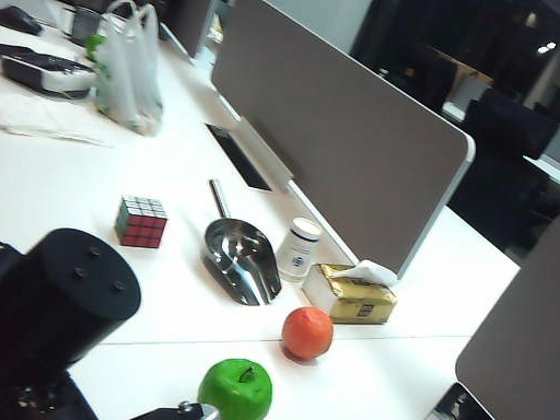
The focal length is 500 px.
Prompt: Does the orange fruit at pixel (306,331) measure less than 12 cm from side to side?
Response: yes

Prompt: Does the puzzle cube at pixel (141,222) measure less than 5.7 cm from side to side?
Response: no

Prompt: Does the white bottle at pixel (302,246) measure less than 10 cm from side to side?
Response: yes

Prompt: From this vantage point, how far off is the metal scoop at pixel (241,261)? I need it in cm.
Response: approx. 81.1 cm

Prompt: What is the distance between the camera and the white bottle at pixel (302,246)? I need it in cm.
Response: approx. 86.1 cm

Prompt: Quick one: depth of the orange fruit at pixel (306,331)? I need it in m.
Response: approx. 0.678 m

